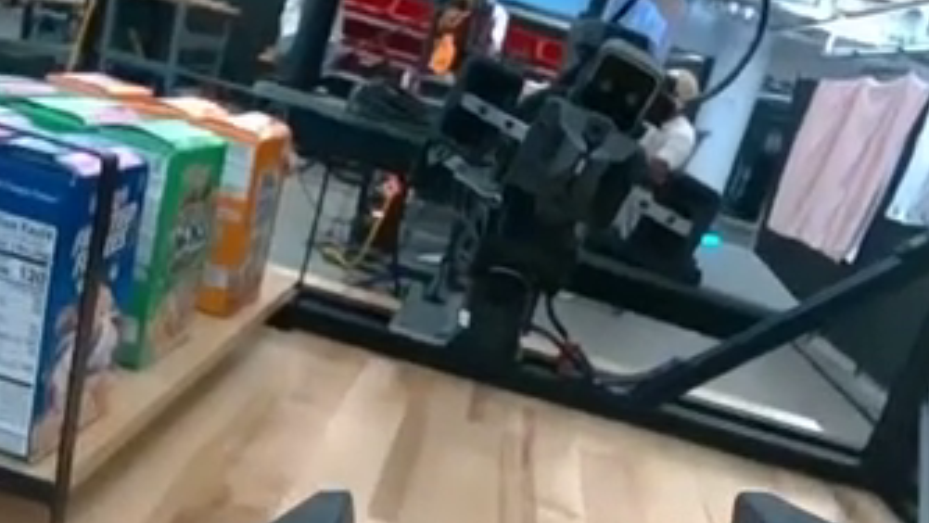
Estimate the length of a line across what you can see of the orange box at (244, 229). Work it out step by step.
True size: about 12.9 cm
Edges: (243, 115), (245, 304)
Apparent size = sqrt((245 - 243)^2 + (304 - 115)^2) = 189 px
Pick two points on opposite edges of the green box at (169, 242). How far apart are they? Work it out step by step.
True size: about 12.6 cm
Edges: (158, 122), (179, 341)
Apparent size = sqrt((179 - 158)^2 + (341 - 122)^2) = 220 px
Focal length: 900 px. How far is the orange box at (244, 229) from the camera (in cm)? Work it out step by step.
Depth = focal length * true size / apparent size = 900 * 12.9 / 189 = 61.4 cm
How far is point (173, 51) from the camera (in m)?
4.439
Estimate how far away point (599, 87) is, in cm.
60.2
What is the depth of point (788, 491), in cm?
72.6
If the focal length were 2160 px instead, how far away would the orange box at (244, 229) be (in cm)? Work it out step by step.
Depth = focal length * true size / apparent size = 2160 * 12.9 / 189 = 147.4 cm
